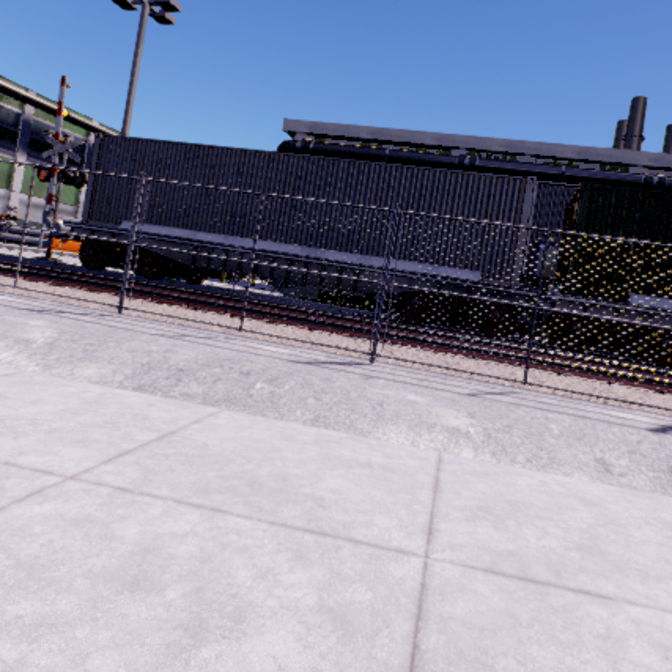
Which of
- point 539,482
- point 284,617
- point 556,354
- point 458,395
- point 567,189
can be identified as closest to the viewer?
point 284,617

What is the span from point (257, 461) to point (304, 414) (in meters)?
2.21

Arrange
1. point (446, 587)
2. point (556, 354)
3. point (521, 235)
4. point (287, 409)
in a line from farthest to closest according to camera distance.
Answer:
point (521, 235)
point (556, 354)
point (287, 409)
point (446, 587)

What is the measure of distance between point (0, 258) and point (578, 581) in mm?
18518

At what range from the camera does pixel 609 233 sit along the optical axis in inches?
422

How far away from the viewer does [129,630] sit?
132cm

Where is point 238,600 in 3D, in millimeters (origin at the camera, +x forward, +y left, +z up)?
(1467, 249, -700)

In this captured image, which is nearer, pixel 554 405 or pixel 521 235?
pixel 554 405

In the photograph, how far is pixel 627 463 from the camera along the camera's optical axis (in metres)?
4.61

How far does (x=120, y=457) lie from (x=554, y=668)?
72.2 inches

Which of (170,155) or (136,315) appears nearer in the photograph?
(136,315)

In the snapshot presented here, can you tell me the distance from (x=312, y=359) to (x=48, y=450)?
455 cm

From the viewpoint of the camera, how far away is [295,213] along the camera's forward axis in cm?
1321

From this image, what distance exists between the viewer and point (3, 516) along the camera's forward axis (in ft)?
5.81

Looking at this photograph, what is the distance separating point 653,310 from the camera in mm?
10350

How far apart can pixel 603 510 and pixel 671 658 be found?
3.50 ft

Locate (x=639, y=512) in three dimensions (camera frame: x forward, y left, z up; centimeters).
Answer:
(241, -151, -87)

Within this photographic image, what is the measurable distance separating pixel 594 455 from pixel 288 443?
11.1 feet

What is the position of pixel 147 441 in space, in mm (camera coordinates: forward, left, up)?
(2584, 876, -485)

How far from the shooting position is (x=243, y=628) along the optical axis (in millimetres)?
1359

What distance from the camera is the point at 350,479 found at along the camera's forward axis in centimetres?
241

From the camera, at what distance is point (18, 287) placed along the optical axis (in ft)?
29.4

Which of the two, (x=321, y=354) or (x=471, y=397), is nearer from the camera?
(x=471, y=397)
